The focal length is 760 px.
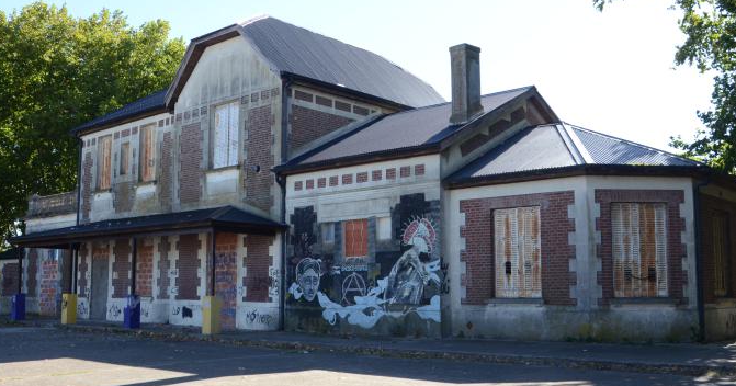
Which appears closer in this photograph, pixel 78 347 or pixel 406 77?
pixel 78 347

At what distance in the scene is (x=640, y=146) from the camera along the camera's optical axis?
1809 cm

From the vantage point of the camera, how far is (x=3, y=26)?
3744 centimetres

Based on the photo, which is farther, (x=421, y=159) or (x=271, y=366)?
(x=421, y=159)

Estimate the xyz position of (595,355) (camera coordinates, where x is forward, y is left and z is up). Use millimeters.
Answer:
(12988, -3913, -2807)

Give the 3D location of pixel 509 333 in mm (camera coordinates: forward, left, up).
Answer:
(16484, -3091, -3079)

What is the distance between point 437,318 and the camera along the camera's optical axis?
17.2 metres

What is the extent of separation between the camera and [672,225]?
1596 cm

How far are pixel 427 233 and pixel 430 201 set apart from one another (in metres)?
0.75

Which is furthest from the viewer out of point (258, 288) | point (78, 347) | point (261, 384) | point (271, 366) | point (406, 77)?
point (406, 77)

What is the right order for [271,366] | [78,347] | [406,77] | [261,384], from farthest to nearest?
[406,77]
[78,347]
[271,366]
[261,384]

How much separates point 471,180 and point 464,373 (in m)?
6.37

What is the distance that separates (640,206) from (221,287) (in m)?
11.8

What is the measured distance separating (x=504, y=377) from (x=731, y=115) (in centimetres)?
933

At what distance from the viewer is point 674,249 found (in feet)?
52.1

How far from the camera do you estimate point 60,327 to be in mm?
22821

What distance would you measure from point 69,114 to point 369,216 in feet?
79.2

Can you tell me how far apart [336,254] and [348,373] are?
25.5 feet

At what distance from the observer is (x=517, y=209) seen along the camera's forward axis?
663 inches

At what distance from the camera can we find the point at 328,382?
34.6ft

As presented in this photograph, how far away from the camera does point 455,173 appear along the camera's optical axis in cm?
1790

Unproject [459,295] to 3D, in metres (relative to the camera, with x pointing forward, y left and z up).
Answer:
(17.33, -2.09, -2.35)
